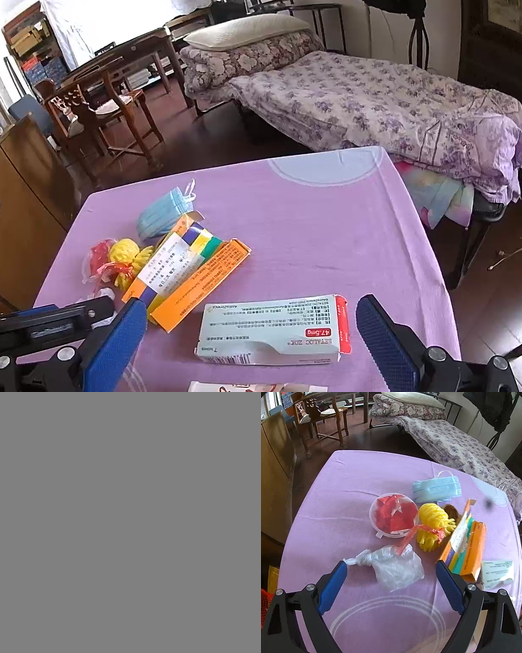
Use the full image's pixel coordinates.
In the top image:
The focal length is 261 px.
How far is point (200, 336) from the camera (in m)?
0.176
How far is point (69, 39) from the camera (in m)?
1.855
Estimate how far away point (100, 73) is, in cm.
89.8
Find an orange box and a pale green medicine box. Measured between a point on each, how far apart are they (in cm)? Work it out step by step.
Orange box: at (188, 281), depth ≈ 20.5 cm
Pale green medicine box: at (277, 332), depth ≈ 16.5 cm
Gap in the image plane ≈ 7.4 cm
Depth gap = 20.5 - 16.5 = 4.0 cm
Total distance = √(gap in the image plane² + depth gap²) = √(7.4² + 4.0²) = 8.4 cm
